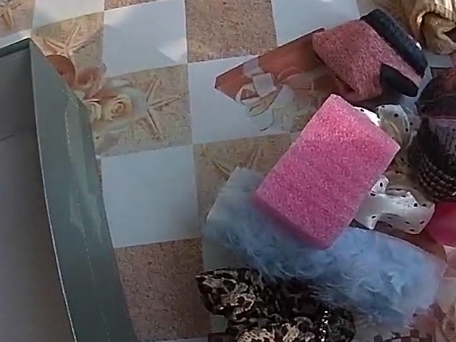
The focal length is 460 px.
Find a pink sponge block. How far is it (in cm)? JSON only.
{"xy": [314, 189], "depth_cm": 22.6}
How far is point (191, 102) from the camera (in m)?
0.308
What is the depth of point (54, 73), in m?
0.238
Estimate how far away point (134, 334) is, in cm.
28.2
